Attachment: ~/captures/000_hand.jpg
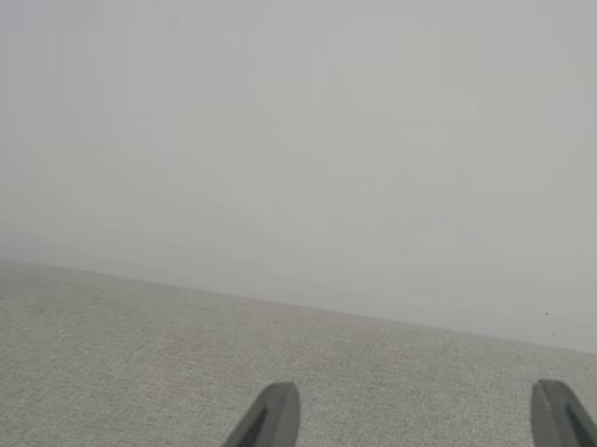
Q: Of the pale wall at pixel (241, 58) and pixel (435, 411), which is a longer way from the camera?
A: The pale wall at pixel (241, 58).
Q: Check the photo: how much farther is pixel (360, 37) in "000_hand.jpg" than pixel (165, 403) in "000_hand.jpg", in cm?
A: 20.6 centimetres.
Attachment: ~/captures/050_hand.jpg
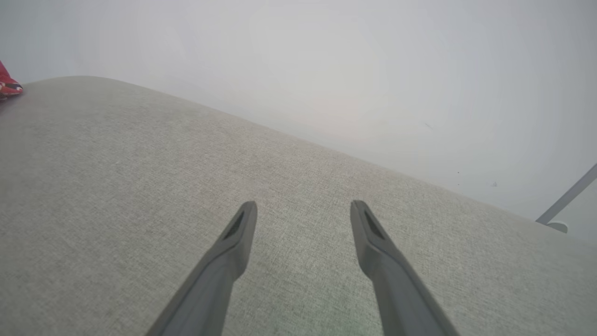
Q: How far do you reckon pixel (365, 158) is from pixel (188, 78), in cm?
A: 45.0 centimetres.
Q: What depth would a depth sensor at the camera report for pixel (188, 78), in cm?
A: 53.7 centimetres.
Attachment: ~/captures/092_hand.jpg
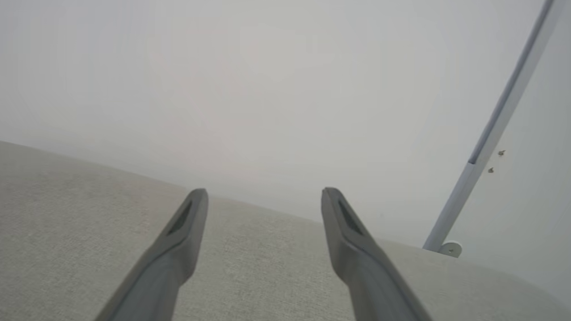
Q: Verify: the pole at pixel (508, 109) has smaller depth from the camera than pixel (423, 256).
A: Nope.
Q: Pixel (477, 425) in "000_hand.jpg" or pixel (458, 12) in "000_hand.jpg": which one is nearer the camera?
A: Pixel (477, 425) in "000_hand.jpg".
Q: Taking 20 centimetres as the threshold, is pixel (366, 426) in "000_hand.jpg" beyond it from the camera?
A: Yep.
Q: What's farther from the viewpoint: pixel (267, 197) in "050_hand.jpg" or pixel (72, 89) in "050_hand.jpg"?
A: Pixel (72, 89) in "050_hand.jpg".
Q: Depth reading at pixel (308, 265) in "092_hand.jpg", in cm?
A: 34.2 centimetres.
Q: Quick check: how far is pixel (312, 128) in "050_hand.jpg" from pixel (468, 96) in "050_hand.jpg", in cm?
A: 27.6 centimetres.
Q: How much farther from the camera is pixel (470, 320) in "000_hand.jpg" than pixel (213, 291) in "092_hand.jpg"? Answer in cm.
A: 32.5 centimetres.
